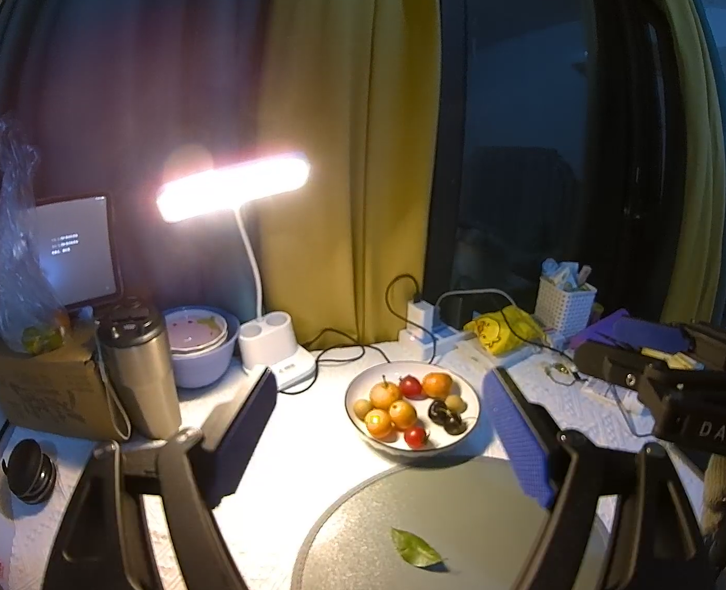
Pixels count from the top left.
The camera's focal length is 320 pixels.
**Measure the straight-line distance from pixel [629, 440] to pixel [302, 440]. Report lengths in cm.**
Roughly 45.3 cm in a straight line.

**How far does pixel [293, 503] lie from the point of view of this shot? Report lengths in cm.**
It's about 26.8 cm away.

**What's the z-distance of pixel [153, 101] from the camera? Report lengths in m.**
Somewhere near 0.322 m.

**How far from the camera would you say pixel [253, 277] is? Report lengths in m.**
The camera is 0.428 m from pixel [253, 277].

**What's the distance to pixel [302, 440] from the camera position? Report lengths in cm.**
It's 35.3 cm away.

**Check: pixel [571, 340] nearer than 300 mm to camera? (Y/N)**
N

